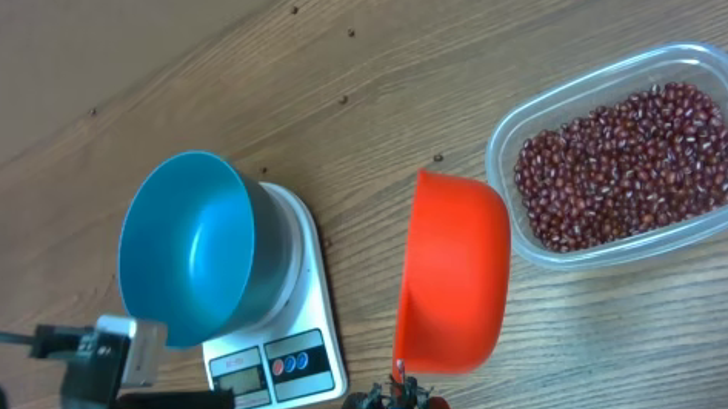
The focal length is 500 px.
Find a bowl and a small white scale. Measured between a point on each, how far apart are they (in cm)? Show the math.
Bowl: pixel (696, 63), depth ≈ 29.8 cm
Small white scale: pixel (274, 359), depth ≈ 46.0 cm
Difference across the image ≈ 36.7 cm
Depth difference = 46.0 - 29.8 = 16.2 cm
Distance = √(difference across the image² + depth difference²) = √(36.7² + 16.2²) = 40.1 cm
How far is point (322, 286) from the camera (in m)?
0.449
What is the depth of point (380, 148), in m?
0.464
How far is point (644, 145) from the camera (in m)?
0.321
